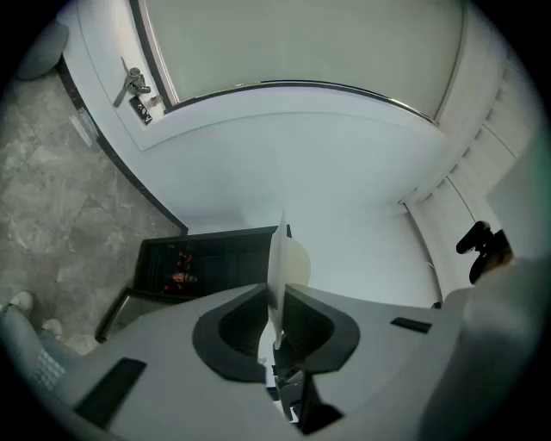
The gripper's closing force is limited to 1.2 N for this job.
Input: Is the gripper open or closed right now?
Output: The gripper looks closed, with its jaws pinching a thin pale object.
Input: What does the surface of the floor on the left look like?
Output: Grey with a mottled, marble-like pattern
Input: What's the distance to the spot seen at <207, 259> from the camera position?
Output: 876 millimeters
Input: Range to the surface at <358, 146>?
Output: 661 millimeters
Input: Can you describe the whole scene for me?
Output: A gripper with black jaws is holding a thin pale item in front of a large, smooth white surface. A black open container with some small red things inside sits to the left, next to a grey marbled floor. A pale panel with a dark border runs along the top, and someone's shoes are partly visible at the lower left.
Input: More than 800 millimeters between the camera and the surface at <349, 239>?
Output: Yes
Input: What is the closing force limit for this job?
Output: 1.2 N
